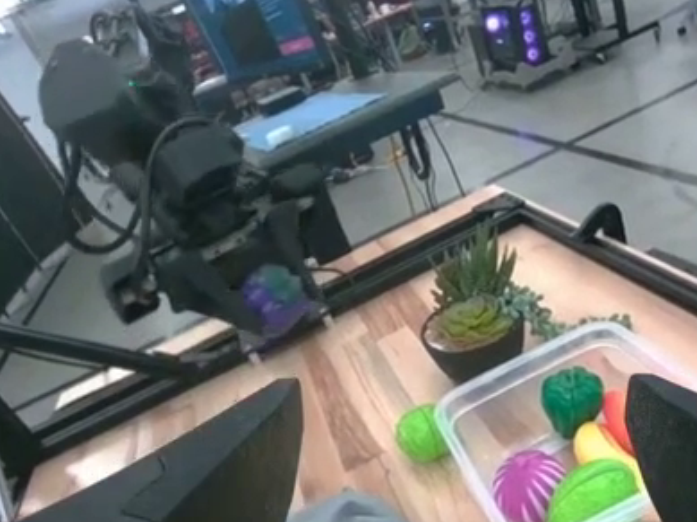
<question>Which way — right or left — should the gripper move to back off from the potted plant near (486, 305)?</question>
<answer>left</answer>
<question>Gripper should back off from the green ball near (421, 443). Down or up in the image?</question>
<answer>up</answer>
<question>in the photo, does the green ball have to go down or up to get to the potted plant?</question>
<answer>up</answer>
